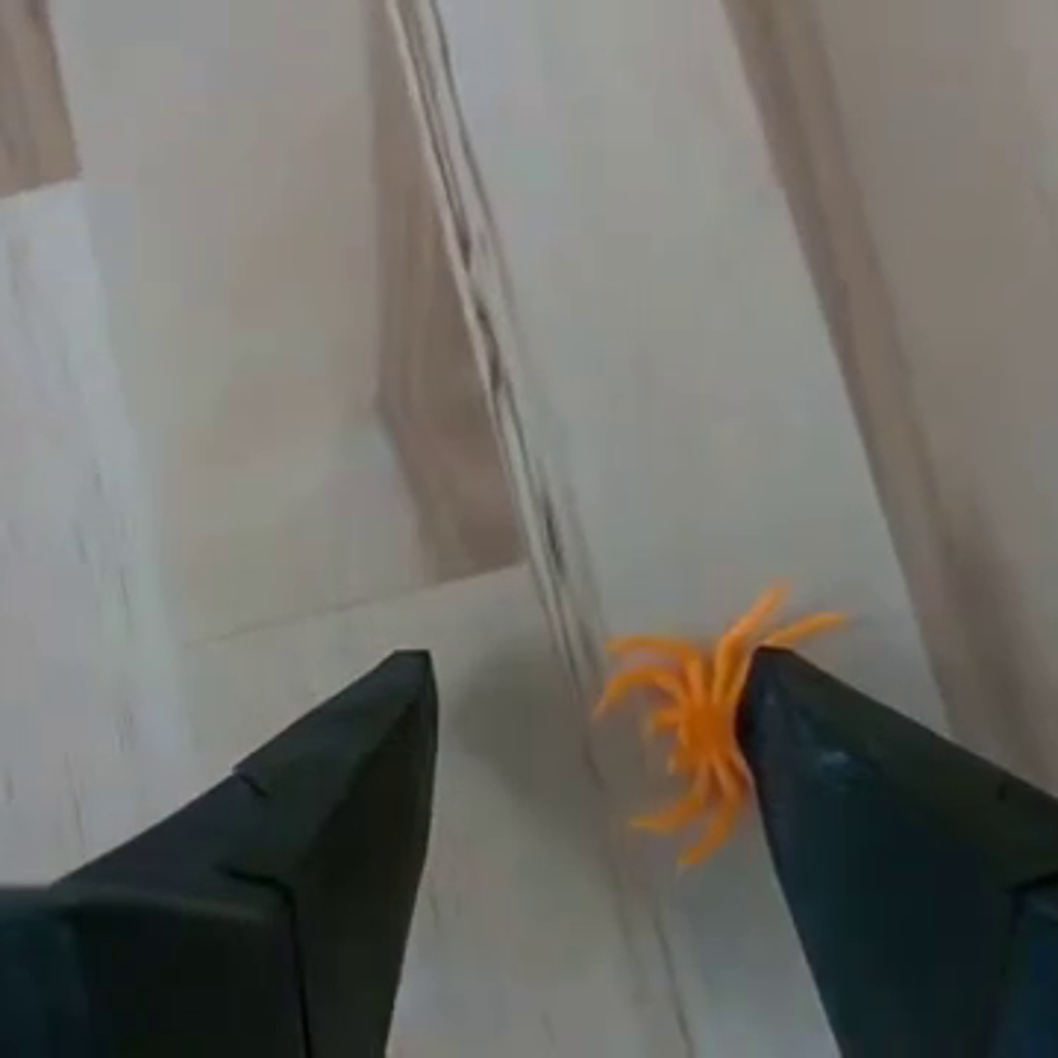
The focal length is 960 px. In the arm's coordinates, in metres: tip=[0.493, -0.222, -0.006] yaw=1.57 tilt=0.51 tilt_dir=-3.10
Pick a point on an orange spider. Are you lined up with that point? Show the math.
Orange spider: at (703, 715)
Spot straight below the gripper: (605, 702)
Offset right in the image ≈ 0.011 m
Offset up in the image ≈ -0.002 m
Image right, in the arm's axes = (cos(yaw), sin(yaw)) = (cos(1.57), sin(1.57)) = (0.001, 1.000)
Image up, in the arm's axes = (-sin(yaw), cos(yaw)) = (-1.000, 0.001)
Move = offset right * image right + offset up * image up = 0.011 * (0.001, 1.000) + (-0.002) * (-1.000, 0.001) = (0.002, 0.011) m
New position = tip + move = (0.493, -0.222) + (0.002, 0.011) = (0.495, -0.211) m
Distance to move = sqrt(0.002^2 + 0.011^2) = 0.011 m
Lined up (within 0.02 m)? 0.011 < 0.02, so yes
